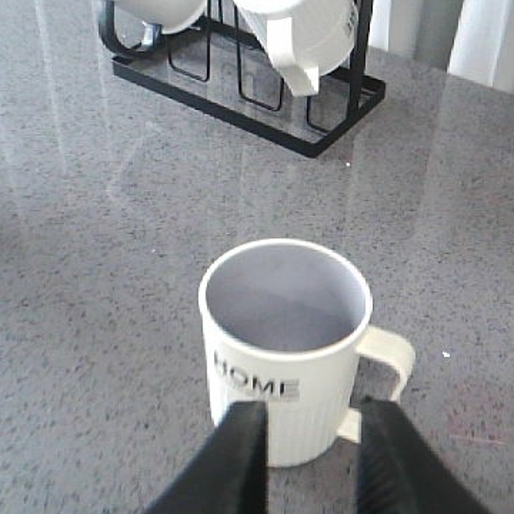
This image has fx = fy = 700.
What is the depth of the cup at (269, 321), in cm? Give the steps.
True span ~ 12.3 cm
Endpoints: (223, 256), (353, 441)
Apparent span = sqrt((353 - 223)**2 + (441 - 256)**2) = 226 px
Distance from the camera = focal length * true span / apparent span = 700 * 12.3 / 226 = 38.1 cm
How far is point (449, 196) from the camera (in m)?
0.57
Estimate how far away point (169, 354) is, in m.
0.43
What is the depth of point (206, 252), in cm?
49.3
